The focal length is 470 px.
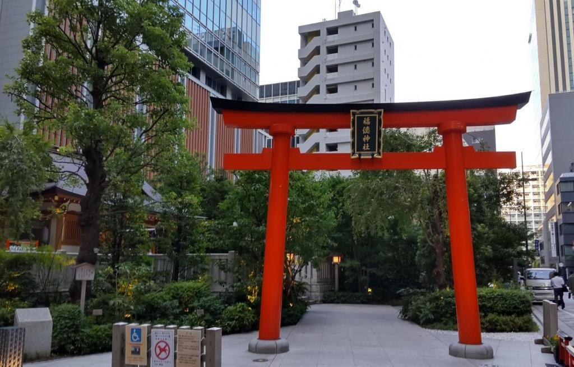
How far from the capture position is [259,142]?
225ft

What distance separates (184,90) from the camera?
577 inches

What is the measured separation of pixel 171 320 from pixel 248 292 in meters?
3.07

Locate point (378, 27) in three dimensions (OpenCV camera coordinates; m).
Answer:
(12.21, -20.85, 62.72)

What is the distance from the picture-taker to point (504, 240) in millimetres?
22891

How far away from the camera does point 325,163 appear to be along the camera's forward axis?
12539 mm

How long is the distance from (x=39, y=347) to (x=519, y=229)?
70.8 ft

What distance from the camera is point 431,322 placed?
16453 millimetres

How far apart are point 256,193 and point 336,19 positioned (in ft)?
178

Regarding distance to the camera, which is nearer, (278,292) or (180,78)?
(278,292)

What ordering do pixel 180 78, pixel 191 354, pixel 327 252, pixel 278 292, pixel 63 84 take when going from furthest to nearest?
pixel 180 78
pixel 327 252
pixel 63 84
pixel 278 292
pixel 191 354

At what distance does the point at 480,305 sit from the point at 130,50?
13584mm

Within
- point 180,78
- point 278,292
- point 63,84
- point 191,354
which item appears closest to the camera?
point 191,354

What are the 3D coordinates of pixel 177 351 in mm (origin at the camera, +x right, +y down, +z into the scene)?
(-1796, 2751, 7668)

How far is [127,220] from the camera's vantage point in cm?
1734

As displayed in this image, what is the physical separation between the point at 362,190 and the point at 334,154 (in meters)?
5.31

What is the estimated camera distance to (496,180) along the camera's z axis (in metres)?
21.7

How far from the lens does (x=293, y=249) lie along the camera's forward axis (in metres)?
17.4

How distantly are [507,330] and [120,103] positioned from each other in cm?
1409

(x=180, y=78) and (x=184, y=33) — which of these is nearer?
(x=184, y=33)

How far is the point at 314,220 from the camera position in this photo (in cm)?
1728

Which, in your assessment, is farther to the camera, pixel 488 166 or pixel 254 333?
pixel 254 333

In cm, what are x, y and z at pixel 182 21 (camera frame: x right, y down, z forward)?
(-342, -531, 1532)
